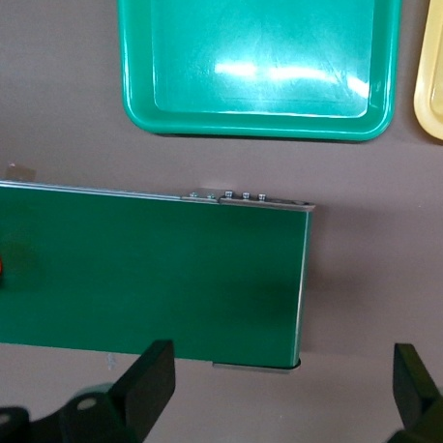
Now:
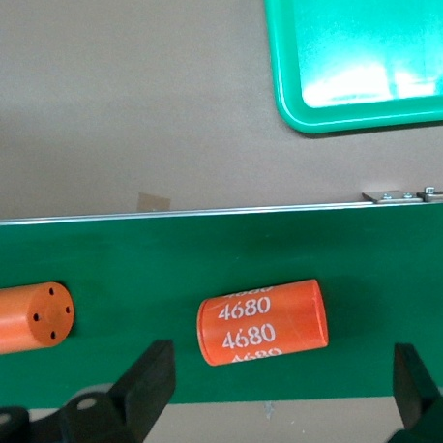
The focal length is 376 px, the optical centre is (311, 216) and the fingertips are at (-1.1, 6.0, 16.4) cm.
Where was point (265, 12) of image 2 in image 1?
[118, 24]
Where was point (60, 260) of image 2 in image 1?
out of view
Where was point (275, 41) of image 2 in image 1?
[124, 51]
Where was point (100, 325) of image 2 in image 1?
out of view
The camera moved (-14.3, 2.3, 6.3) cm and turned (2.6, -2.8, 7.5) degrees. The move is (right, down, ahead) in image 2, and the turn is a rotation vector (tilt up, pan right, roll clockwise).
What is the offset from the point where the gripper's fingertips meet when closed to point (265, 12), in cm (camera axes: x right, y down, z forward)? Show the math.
Match in image 1: (118, 24)
Lens distortion: small
Without the rotation = (118, 24) rotated by (-2.6, 2.8, -7.5) degrees = (123, 74)
Shift in x = 123 - 265 = -142 px
Pixels from centre = 123 - 311 = -188 px
Depth = (focal length * move right - pixels from centre * move ahead) / shift = (376 * (-14.3) - (-188) * 6.3) / (-142) = (-5376.8 - (-1184.4)) / (-142) = -4192.4 / (-142) = 29.5 cm
Right of the camera ≈ -3.7 cm
Down from the camera ≈ -16.2 cm
From the fingertips = (right, down, depth) - fingertips = (-3.7, -16.2, 29.5) - (-1.1, 6.0, 16.4) = (-2.6, -22.2, 13.1) cm
Between the fingers? no
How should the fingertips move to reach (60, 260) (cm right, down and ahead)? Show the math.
Match in image 1: out of view, so can't triangulate
Estimated depth ≈ 27.2 cm
Right of the camera ≈ -18.4 cm
Down from the camera ≈ 3.3 cm
From the fingertips = (right, down, depth) - fingertips = (-18.4, 3.3, 27.2) - (-1.1, 6.0, 16.4) = (-17.3, -2.7, 10.8) cm
Between the fingers? no
